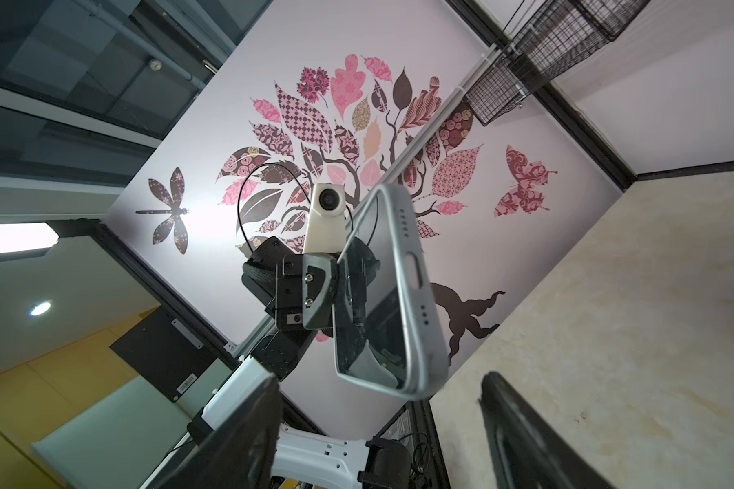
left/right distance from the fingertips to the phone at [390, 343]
2mm to the right.
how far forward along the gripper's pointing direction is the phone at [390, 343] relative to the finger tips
8mm.
